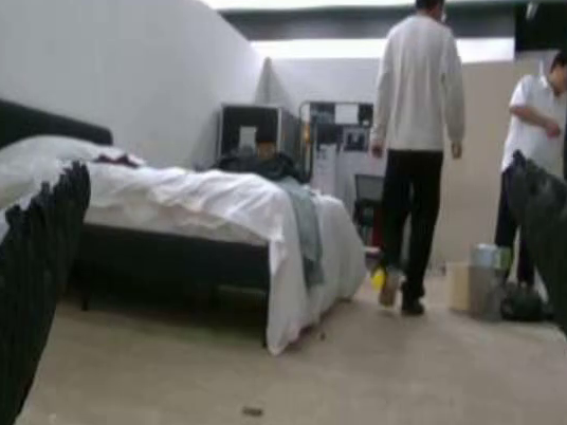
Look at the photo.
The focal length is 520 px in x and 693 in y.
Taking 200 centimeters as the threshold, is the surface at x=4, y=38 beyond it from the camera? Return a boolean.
True

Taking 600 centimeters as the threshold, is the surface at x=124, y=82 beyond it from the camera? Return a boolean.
False

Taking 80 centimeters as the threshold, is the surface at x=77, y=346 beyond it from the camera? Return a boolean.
True

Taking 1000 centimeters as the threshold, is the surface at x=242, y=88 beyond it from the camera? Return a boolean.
False

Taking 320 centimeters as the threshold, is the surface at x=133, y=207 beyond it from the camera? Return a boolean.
False

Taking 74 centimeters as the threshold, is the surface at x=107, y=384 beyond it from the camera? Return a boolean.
True

